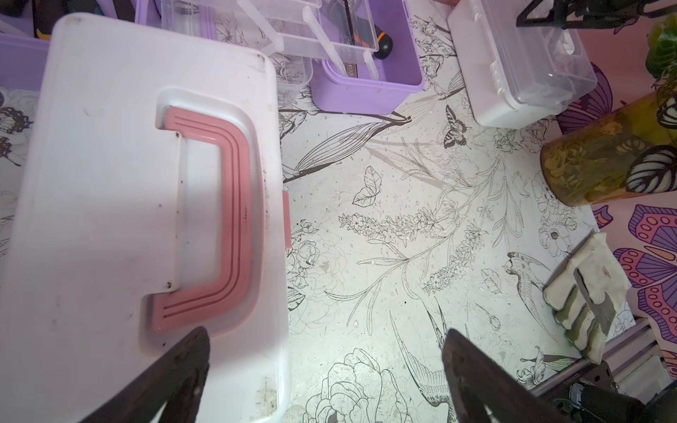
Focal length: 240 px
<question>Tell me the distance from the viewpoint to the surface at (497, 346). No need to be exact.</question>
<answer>0.36 m.</answer>
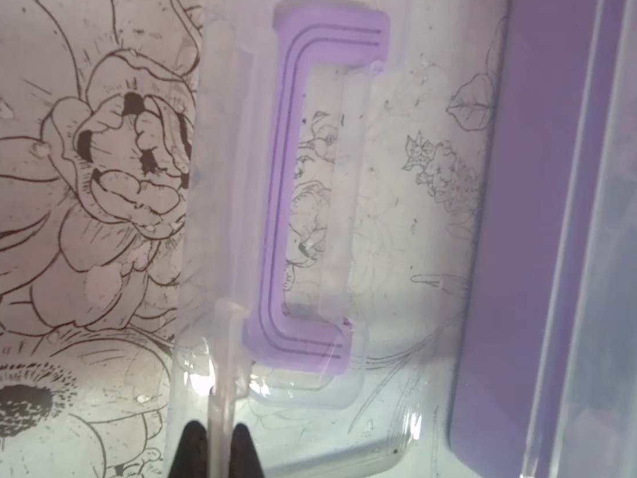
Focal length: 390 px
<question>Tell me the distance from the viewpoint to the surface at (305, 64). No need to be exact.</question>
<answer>0.15 m.</answer>
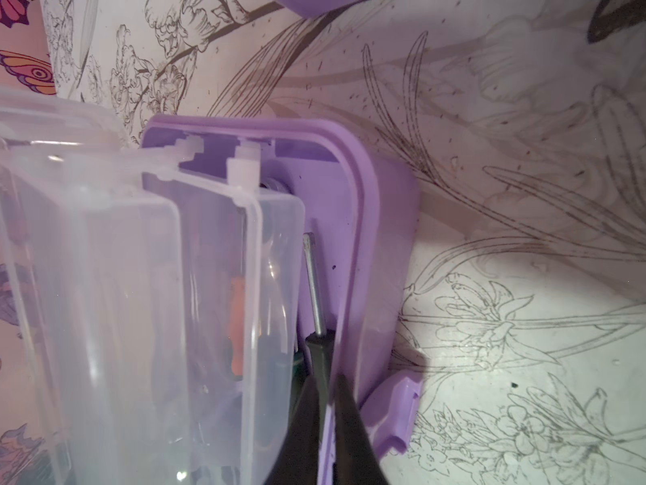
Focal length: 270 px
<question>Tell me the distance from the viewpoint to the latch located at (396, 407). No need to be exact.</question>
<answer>0.15 m.</answer>
